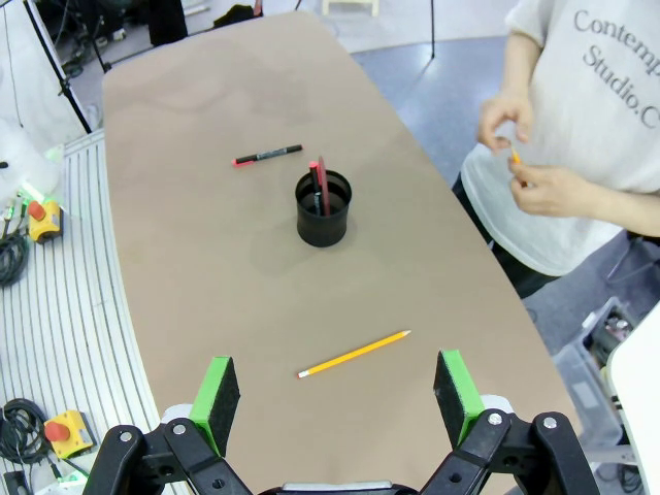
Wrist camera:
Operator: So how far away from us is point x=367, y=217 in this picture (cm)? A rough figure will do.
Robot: Somewhere near 63 centimeters.
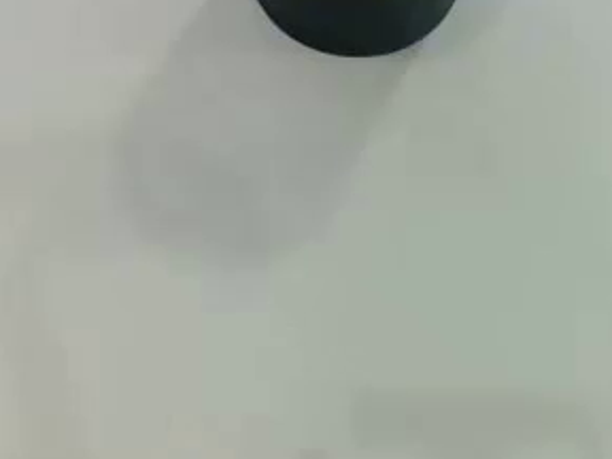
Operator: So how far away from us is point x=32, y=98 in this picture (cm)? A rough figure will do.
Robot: Somewhere near 28 centimeters.
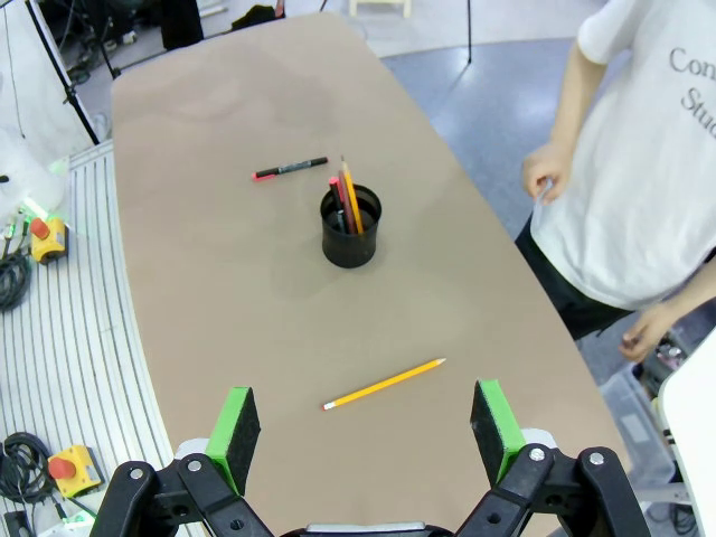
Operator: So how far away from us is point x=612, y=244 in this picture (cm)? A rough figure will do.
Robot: Somewhere near 62 centimeters.
